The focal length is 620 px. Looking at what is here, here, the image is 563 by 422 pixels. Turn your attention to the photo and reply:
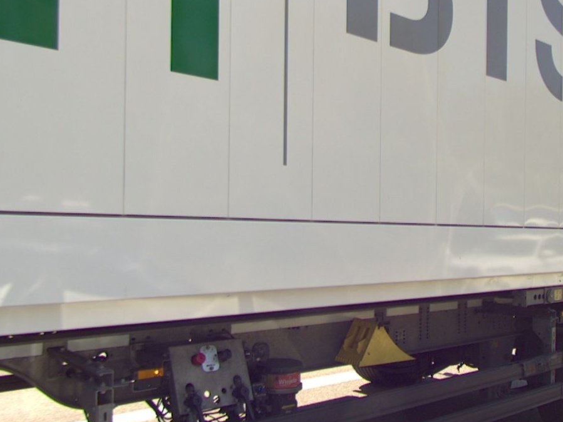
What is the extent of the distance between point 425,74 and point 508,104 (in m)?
0.74

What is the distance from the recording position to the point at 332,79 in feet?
8.66

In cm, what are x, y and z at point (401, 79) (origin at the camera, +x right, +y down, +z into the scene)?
(57, -60, 293)

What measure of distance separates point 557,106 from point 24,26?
3.10m

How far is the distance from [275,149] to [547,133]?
2.05 meters

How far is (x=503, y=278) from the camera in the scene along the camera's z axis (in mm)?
3483

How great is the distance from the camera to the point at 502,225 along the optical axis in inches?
134

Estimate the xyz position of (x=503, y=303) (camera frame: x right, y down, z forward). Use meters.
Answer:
(1.60, 0.64, 4.38)

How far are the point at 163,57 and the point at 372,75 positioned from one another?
1.05 meters

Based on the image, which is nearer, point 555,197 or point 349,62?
point 349,62

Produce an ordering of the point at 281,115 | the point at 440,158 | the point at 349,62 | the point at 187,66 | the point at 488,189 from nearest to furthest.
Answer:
the point at 187,66, the point at 281,115, the point at 349,62, the point at 440,158, the point at 488,189

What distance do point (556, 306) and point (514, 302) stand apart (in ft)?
1.76

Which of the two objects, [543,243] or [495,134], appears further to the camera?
[543,243]

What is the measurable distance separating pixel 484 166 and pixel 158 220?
1.93m

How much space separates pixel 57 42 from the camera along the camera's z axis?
1942mm

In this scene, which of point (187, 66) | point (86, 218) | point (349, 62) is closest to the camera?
point (86, 218)

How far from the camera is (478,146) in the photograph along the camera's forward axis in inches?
129

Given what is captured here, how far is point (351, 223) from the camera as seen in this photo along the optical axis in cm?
272

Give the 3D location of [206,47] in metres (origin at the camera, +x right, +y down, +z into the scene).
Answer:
(-0.27, -0.57, 2.29)

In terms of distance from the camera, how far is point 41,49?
1.94 metres

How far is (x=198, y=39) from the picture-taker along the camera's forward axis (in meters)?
2.26

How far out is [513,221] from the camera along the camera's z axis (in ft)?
11.5

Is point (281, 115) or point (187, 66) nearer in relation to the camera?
point (187, 66)
